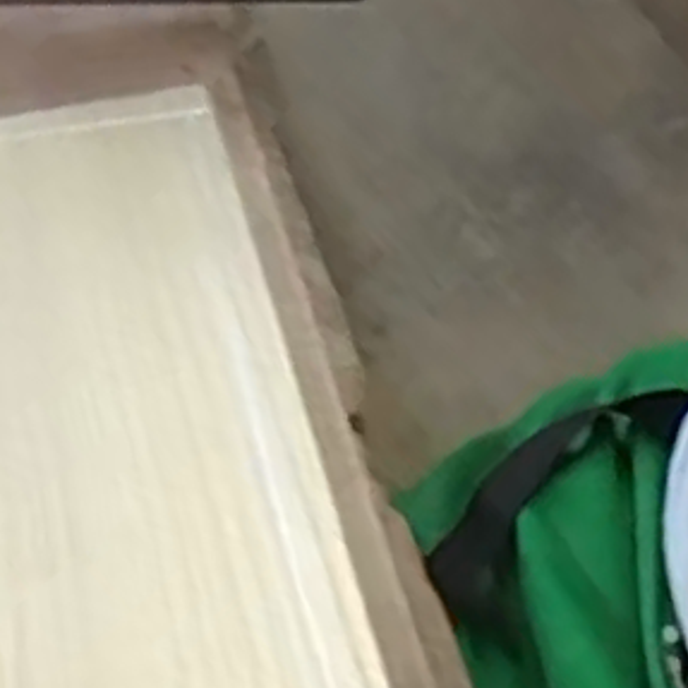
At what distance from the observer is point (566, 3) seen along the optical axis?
183.8cm

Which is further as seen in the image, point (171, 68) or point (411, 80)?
point (411, 80)

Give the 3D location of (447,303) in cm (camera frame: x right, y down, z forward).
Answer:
(10.8, -4.4, 143.0)

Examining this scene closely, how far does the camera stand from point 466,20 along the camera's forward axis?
180.7 centimetres

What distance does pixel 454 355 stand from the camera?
1414 mm

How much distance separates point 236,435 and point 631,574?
0.407ft

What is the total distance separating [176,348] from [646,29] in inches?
60.08

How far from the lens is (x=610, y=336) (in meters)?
1.463

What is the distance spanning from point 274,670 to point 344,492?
0.063 metres

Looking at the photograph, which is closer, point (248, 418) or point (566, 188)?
point (248, 418)

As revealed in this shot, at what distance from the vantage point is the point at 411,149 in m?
1.658

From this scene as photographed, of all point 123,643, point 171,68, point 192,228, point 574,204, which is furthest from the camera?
point 574,204

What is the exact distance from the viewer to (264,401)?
409 mm

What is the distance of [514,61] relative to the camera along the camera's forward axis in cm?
177.0

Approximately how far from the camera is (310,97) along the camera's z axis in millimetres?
1558

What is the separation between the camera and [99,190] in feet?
1.552

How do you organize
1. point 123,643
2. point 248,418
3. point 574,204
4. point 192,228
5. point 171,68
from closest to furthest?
point 123,643, point 248,418, point 192,228, point 171,68, point 574,204

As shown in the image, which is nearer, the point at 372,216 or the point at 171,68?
the point at 171,68

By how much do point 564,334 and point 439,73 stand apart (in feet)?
1.424

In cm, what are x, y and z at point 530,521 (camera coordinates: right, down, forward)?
(5.7, 5.3, 42.1)

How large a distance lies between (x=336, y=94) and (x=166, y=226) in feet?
3.800

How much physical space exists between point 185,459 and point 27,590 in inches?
2.34

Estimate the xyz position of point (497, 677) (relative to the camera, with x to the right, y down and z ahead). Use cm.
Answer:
(4.7, 10.1, 43.2)
